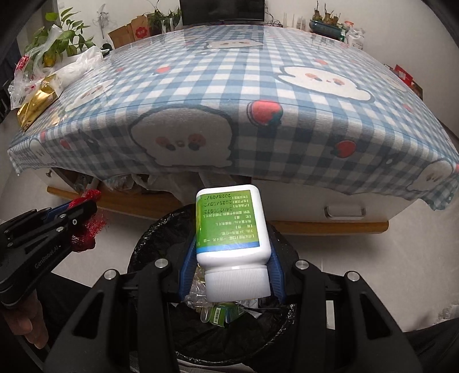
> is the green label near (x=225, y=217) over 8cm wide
No.
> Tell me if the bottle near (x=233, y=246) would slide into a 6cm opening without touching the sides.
Yes.
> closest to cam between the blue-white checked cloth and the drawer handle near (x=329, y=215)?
The blue-white checked cloth.
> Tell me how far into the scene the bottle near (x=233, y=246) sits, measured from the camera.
9cm.
